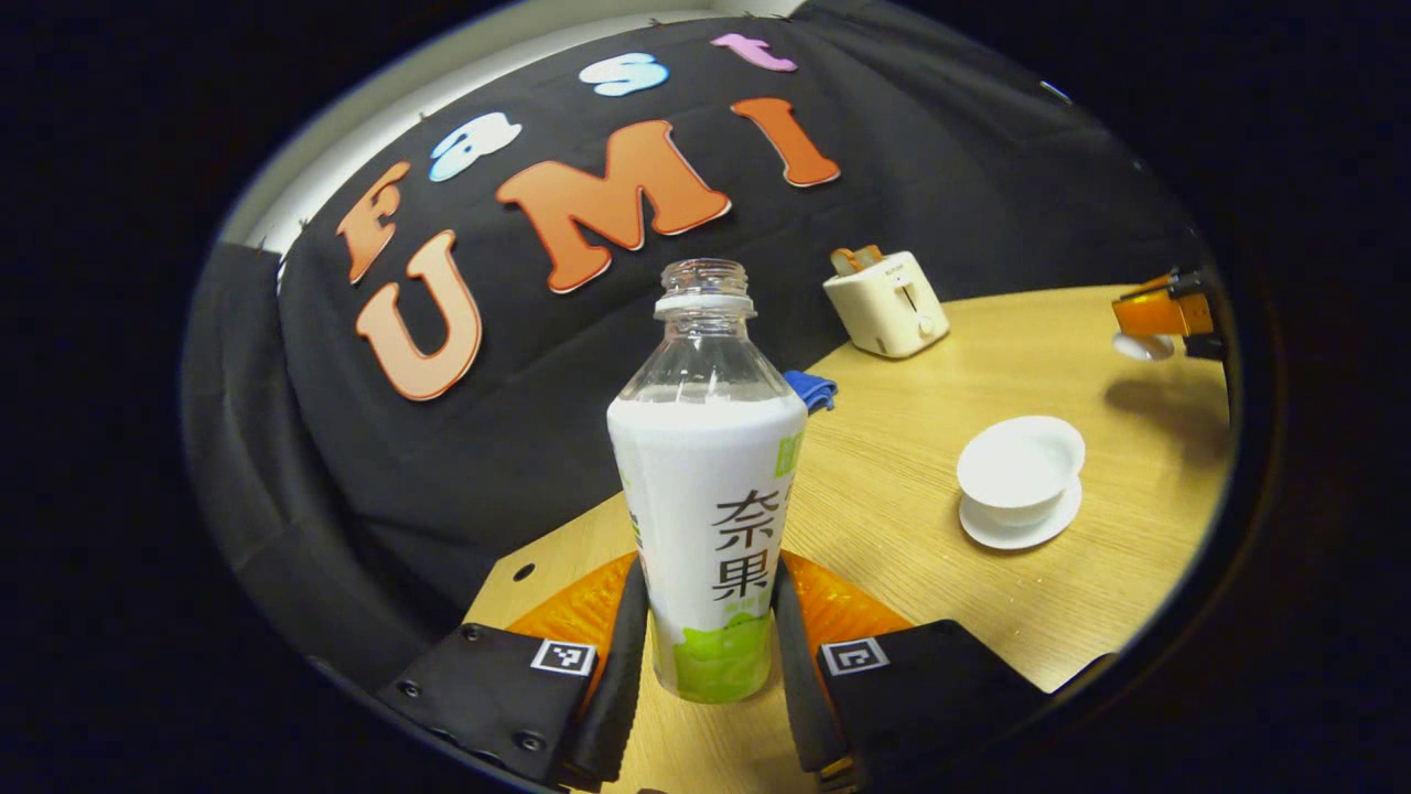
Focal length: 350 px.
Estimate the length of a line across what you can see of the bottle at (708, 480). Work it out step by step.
True span ≈ 4.8 cm
Endpoints: (618, 467), (790, 492)
Span in the image = √((790 − 618)² + (492 − 467)²) = 174 px
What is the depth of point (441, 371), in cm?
51.4
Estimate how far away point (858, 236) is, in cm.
64.6
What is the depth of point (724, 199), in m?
0.57
